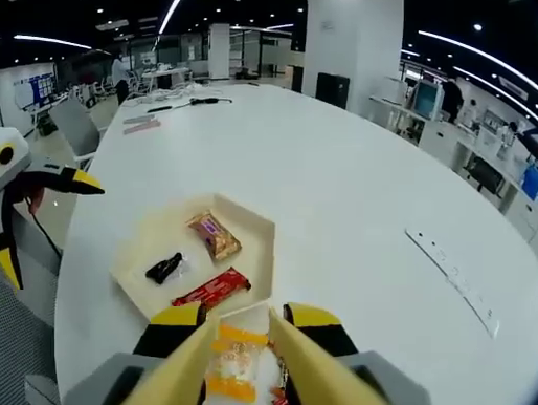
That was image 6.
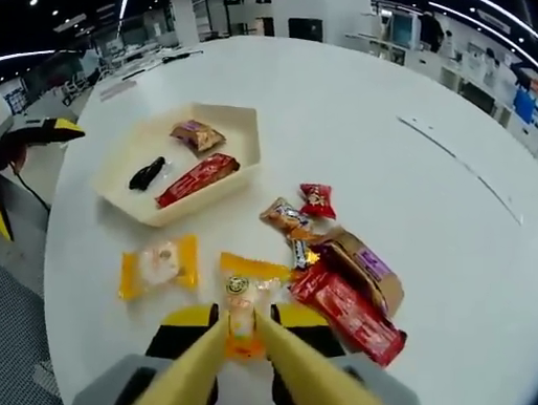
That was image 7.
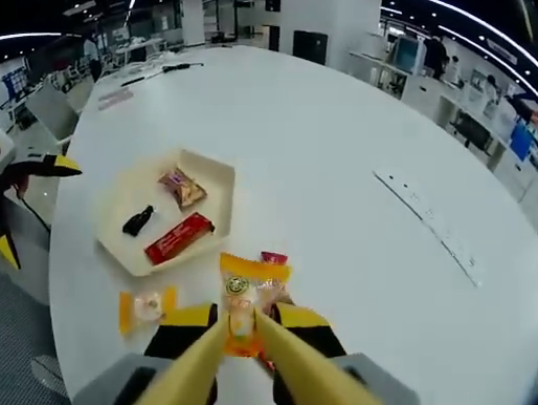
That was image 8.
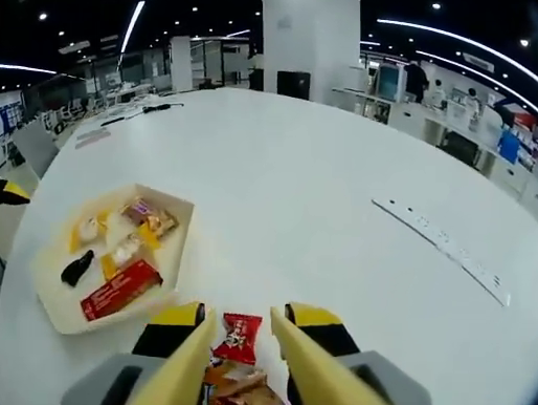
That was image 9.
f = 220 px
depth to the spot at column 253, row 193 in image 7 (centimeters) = 21.5
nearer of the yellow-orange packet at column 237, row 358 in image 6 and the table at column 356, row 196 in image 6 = yellow-orange packet
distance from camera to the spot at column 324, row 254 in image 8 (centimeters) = 26.7
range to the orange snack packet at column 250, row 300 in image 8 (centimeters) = 11.9
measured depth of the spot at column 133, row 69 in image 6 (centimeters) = 466.8
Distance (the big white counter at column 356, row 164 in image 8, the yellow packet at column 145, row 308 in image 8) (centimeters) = 41.0
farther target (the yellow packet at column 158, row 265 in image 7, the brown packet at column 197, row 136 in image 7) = brown packet
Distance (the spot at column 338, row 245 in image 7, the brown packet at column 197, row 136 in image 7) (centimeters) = 20.2
